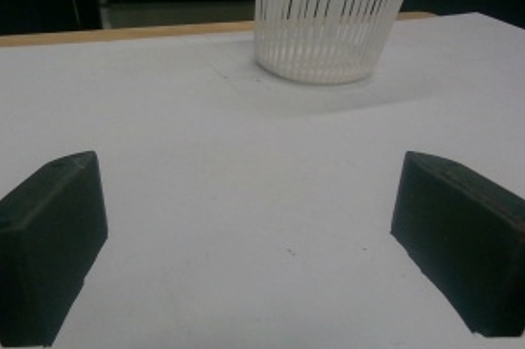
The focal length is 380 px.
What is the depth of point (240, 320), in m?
0.16
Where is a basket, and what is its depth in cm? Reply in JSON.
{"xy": [324, 33], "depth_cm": 31.5}
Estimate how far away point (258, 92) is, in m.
0.33
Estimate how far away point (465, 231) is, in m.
0.08
